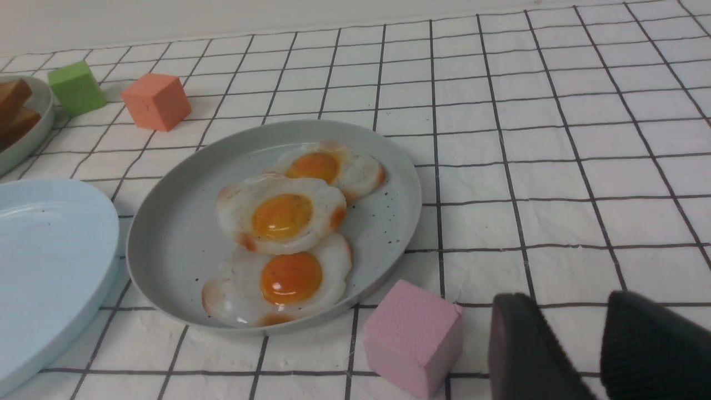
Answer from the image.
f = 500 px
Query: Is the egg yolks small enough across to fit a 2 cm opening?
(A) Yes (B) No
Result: (B) No
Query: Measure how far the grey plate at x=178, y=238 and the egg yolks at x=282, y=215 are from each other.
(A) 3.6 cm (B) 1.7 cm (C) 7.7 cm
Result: (C) 7.7 cm
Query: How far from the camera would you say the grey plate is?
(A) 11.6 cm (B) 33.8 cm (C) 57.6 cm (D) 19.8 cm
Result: (B) 33.8 cm
